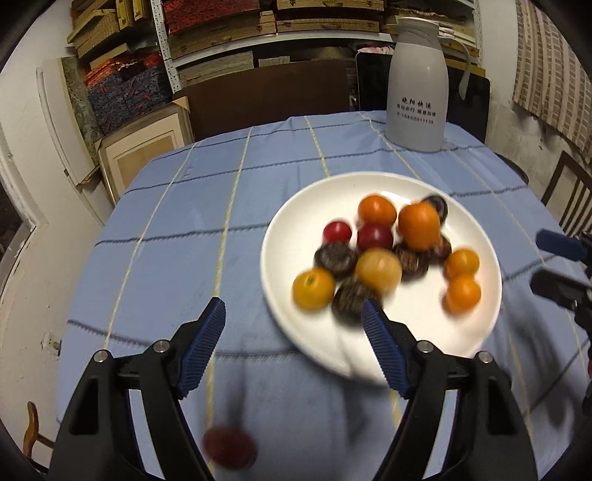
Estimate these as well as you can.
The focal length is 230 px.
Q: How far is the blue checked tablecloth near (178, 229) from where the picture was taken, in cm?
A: Approximately 31.4 cm.
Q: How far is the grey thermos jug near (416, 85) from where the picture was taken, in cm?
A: Approximately 30.6 cm.
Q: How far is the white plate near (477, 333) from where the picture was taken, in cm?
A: Approximately 13.6 cm.
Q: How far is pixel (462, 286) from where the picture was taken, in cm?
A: Approximately 15.9 cm.
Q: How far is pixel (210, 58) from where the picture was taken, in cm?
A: Approximately 79.9 cm.
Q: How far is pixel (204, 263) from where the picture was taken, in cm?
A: Approximately 26.3 cm.
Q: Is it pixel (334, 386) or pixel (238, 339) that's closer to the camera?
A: Pixel (334, 386) is in front.
